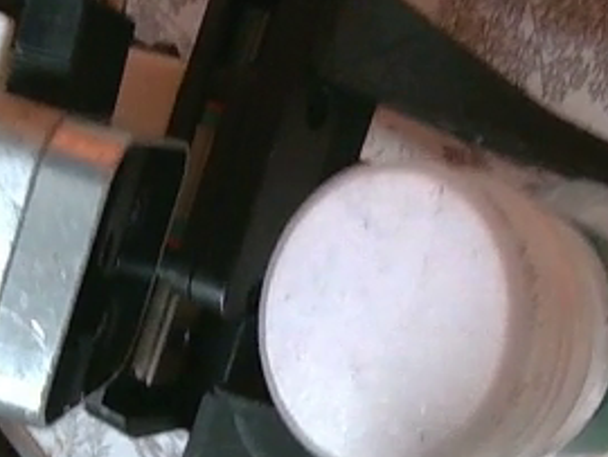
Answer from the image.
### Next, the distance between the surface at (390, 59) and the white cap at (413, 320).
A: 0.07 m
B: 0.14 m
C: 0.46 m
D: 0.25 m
A

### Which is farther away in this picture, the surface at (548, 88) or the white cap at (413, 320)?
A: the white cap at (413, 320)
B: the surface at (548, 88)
B

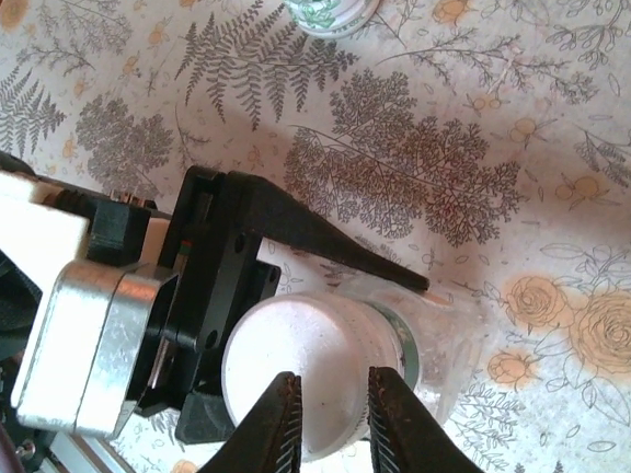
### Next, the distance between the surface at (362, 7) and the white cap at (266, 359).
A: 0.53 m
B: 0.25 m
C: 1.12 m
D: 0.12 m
B

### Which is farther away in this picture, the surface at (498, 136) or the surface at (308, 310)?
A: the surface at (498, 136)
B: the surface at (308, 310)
A

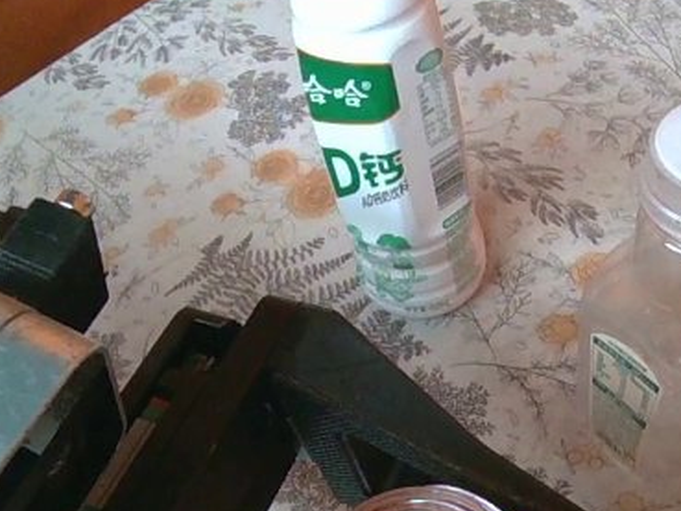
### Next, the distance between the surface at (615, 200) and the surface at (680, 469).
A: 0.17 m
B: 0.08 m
A

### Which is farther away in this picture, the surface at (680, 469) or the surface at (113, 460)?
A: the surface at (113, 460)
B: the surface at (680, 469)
B

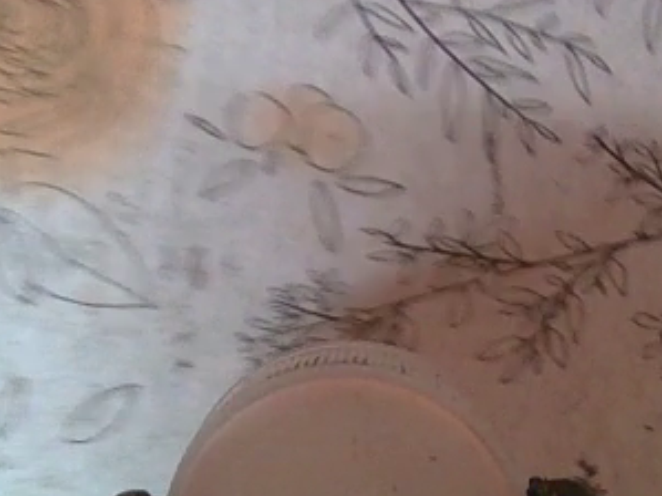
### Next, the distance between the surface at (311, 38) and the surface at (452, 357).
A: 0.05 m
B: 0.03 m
A

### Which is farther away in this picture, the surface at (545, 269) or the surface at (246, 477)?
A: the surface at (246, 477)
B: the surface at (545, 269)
B

